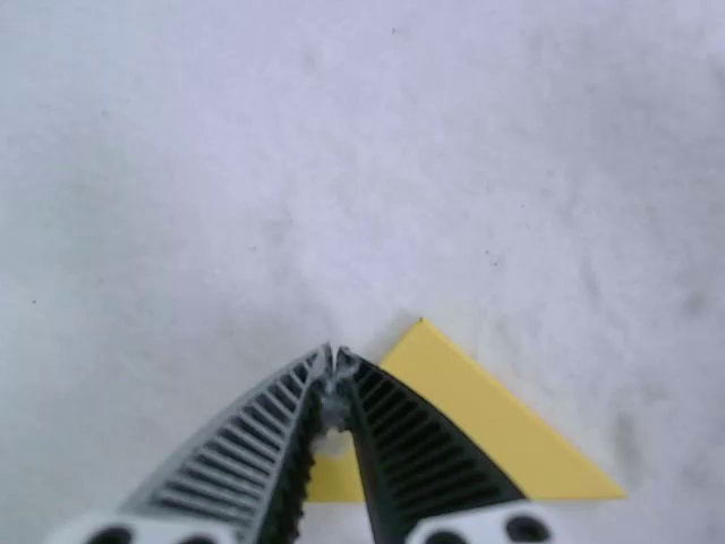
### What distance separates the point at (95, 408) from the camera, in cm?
Estimated at 16.2 cm.

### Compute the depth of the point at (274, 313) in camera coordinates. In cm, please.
It's about 15.4 cm away.

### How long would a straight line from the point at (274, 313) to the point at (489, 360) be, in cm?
Around 6.4 cm, point to point.

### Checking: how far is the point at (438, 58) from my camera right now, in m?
Depth: 0.152 m.

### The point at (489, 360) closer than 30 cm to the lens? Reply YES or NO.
YES

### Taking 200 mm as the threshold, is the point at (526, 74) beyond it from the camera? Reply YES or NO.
NO

